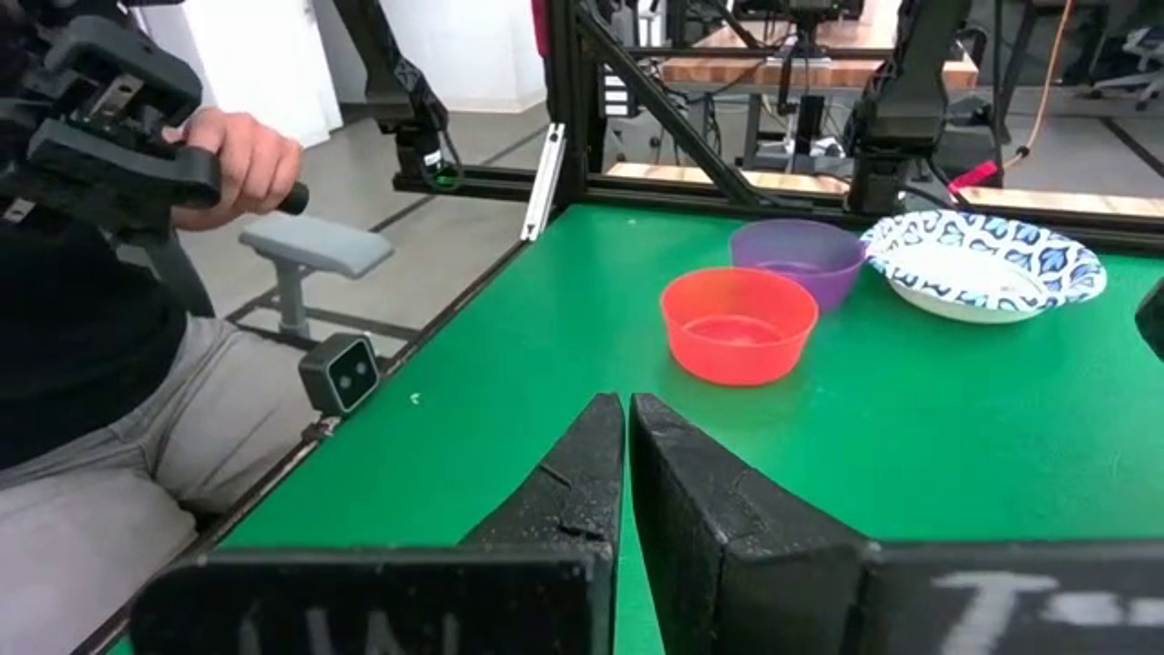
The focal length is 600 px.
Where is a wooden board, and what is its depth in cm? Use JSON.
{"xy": [1073, 202], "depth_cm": 71.5}
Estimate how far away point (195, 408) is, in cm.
72.9
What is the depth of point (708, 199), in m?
0.810
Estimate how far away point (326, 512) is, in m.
0.383
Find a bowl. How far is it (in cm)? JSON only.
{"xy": [741, 312], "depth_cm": 54.6}
